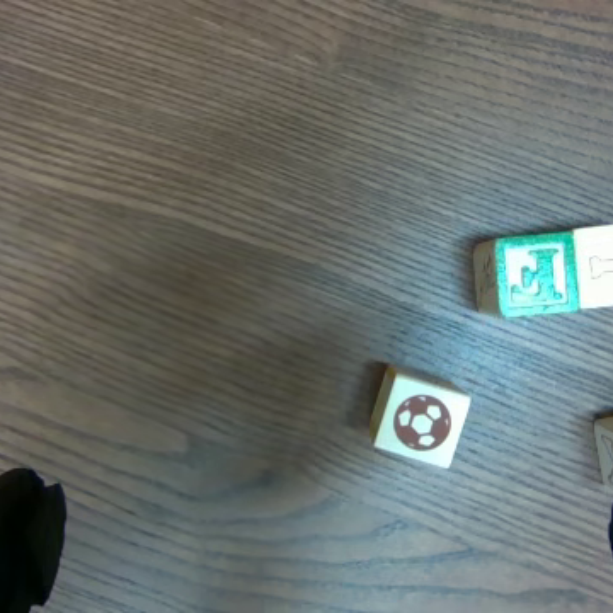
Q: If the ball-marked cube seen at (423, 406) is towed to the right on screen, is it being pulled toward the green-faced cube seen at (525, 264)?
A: yes
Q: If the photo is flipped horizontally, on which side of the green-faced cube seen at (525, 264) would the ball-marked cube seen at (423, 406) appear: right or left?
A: right
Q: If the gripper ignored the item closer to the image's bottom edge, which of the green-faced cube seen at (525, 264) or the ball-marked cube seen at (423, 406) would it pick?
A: the green-faced cube
